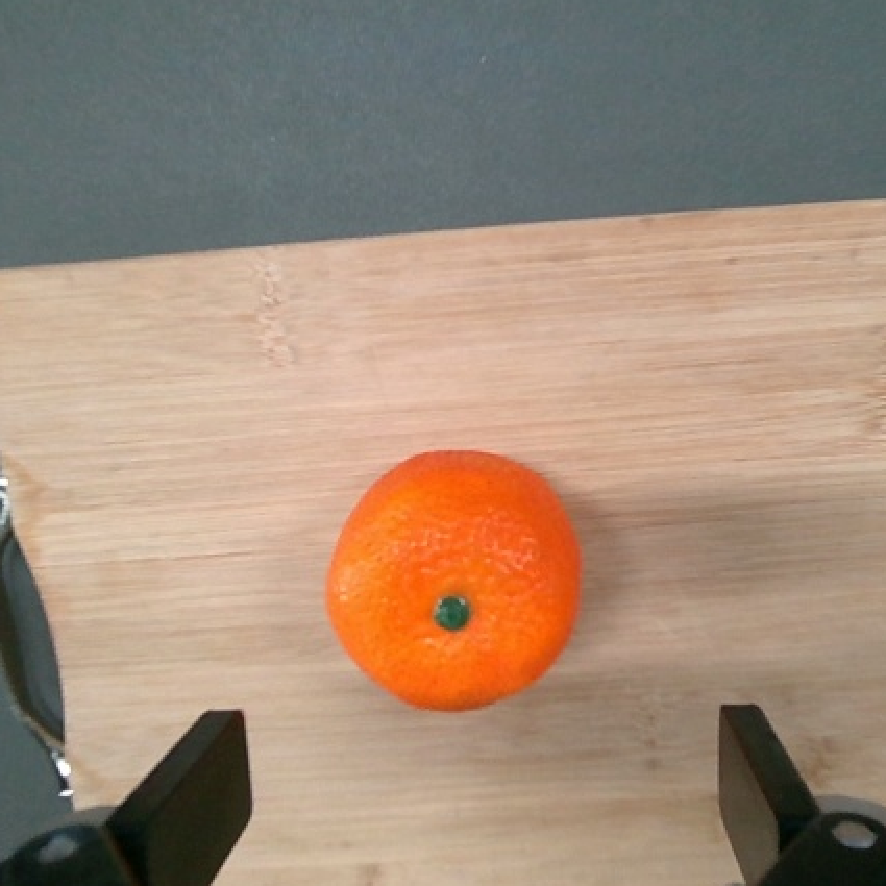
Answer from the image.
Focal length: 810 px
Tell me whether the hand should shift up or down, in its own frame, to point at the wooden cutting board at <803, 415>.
Up

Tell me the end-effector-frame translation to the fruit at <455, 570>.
Left 1.0 centimeters, up 3.1 centimeters, forward 3.6 centimeters

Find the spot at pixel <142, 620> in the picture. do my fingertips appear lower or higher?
Lower

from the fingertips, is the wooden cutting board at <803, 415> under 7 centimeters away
No

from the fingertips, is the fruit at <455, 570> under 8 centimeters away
Yes

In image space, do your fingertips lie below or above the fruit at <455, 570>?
Below

